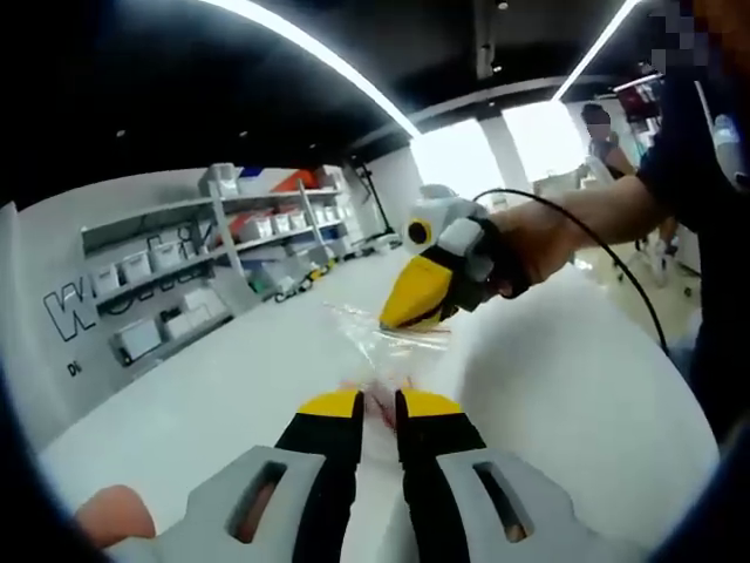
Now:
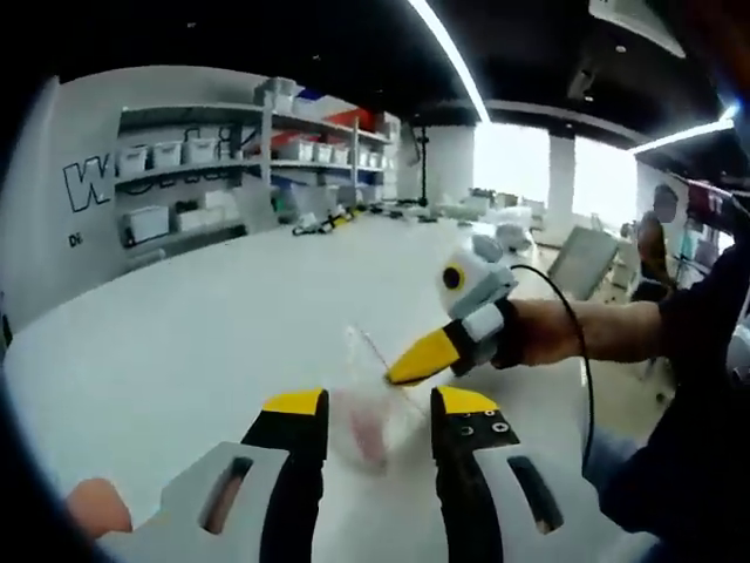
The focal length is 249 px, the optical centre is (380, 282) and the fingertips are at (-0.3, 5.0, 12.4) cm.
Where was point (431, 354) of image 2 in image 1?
[421, 279]
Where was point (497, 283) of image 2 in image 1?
[461, 212]
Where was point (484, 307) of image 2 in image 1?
[454, 223]
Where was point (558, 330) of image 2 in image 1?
[545, 226]
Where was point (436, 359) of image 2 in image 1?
[430, 282]
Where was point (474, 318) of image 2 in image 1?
[447, 235]
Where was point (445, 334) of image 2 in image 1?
[426, 259]
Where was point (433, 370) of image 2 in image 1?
[435, 298]
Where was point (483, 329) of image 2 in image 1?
[463, 241]
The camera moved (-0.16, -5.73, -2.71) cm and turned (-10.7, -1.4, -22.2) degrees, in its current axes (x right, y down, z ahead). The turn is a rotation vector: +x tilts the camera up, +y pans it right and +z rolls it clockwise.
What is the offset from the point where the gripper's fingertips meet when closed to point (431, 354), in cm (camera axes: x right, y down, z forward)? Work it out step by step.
Same point in image 1: (421, 279)
Lens distortion: small
Without the rotation = (421, 279) rotated by (10.7, 1.4, 22.2) degrees = (435, 250)
Parallax in y = 250 − 354 = -104 px
Pixels from centre = 250 − 282 = -32 px
Depth = (focal length × move down − pixels from centre × move ahead) / parallax = (249 × (-5.73) − (-32) × (-2.71)) / (-104) = (-1426.77 − 86.72) / (-104) = -1513.49 / (-104) = 14.6 cm
Right of the camera ≈ 3.2 cm
Down from the camera ≈ 4.5 cm
From the fingertips = (right, down, depth) − fingertips = (3.2, 4.5, 14.6) − (-0.3, 5.0, 12.4) = (3.5, -0.5, 2.2) cm
Between the fingers? no
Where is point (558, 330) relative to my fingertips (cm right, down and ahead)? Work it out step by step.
Same point in image 1: (545, 226)
Lens distortion: too large to triangulate
Estimated depth ≈ 17.1 cm
Right of the camera ≈ 15.4 cm
Down from the camera ≈ 4.1 cm
From the fingertips = (right, down, depth) − fingertips = (15.4, 4.1, 17.1) − (-0.3, 5.0, 12.4) = (15.7, -0.9, 4.7) cm
Between the fingers? no
